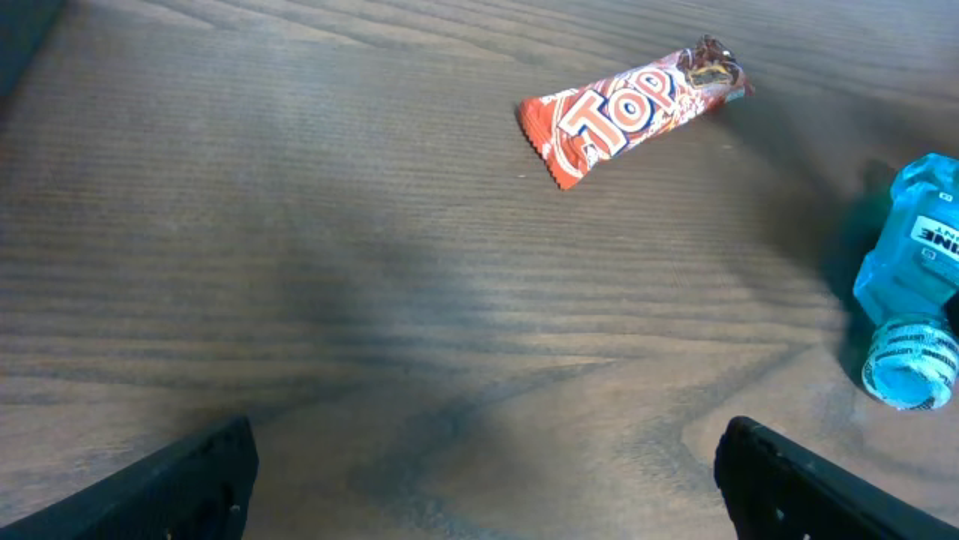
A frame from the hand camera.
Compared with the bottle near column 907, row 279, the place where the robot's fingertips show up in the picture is lower.
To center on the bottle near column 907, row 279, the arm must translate right.
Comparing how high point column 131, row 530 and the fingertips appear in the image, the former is lower.
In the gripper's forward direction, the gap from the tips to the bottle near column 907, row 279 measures 14.0 cm.
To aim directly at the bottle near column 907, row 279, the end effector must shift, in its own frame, down.
